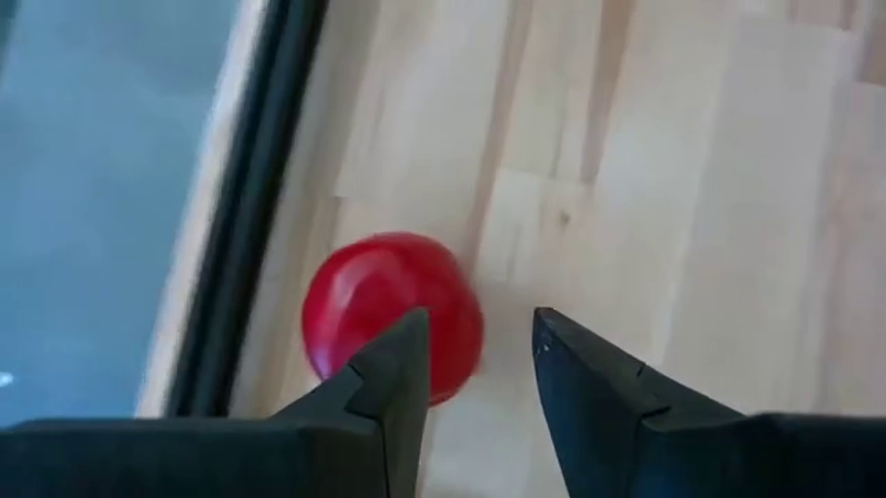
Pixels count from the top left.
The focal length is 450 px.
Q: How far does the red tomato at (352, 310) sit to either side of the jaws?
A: left 1.6 in
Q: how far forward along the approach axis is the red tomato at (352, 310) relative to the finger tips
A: approximately 1.3 in
